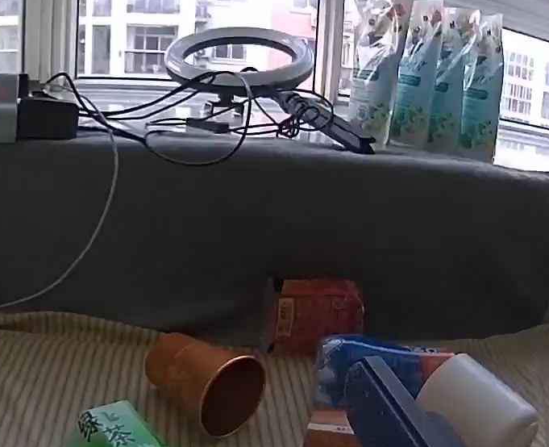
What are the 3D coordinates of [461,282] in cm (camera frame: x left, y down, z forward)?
(-23.6, 7.1, 58.6)

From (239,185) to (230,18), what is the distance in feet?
2.838

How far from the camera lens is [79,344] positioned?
0.447m

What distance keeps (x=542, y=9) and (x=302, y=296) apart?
137.9 centimetres

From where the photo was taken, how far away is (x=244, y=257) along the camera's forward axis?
0.515 m

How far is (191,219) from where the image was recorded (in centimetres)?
49.4

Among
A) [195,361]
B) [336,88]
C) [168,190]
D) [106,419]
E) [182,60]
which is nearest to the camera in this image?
[106,419]

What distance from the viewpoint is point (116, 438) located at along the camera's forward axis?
27.8 cm

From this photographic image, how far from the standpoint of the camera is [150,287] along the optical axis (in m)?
0.503

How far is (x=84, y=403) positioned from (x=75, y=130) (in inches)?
10.92

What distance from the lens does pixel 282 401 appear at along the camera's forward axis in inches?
16.68

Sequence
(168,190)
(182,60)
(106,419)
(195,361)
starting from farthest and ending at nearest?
1. (182,60)
2. (168,190)
3. (195,361)
4. (106,419)

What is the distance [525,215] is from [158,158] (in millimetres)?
453

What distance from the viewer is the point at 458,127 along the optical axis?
0.733 meters

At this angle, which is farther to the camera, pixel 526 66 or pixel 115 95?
pixel 526 66

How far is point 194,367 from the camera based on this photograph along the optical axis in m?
0.360

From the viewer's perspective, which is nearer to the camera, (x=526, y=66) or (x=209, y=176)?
(x=209, y=176)

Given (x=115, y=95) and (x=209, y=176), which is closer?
(x=209, y=176)

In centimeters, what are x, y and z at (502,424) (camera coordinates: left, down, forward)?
(-17.9, 14.5, 32.5)

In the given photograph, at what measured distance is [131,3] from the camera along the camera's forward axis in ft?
3.756

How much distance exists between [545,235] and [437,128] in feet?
0.782

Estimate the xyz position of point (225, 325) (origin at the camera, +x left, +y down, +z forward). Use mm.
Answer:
(51, 110, 526)

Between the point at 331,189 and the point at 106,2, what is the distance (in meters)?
0.938
